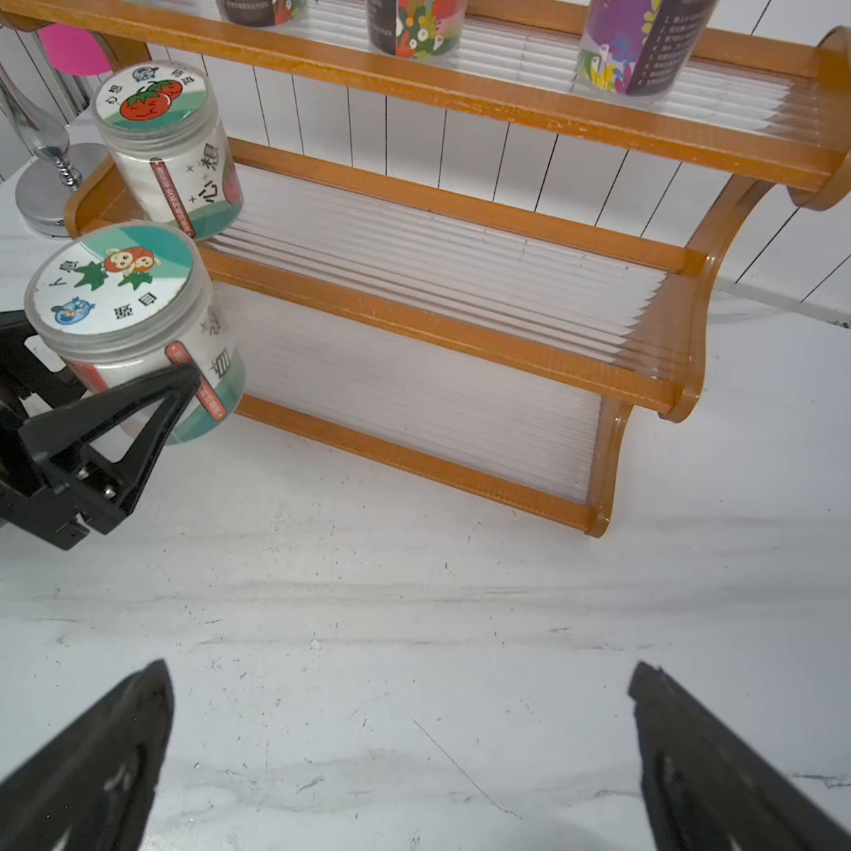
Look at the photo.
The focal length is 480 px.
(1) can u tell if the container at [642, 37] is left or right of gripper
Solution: right
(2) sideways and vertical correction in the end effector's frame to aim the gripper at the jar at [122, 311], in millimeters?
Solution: left by 131, then up by 33
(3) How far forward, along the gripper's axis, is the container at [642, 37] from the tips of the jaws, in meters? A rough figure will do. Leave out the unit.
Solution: 0.22
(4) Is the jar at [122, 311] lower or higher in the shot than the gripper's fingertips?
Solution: higher
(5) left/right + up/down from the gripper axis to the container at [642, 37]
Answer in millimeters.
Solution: right by 113, then up by 141
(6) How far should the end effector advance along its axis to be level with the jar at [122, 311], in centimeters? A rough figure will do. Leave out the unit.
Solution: 16
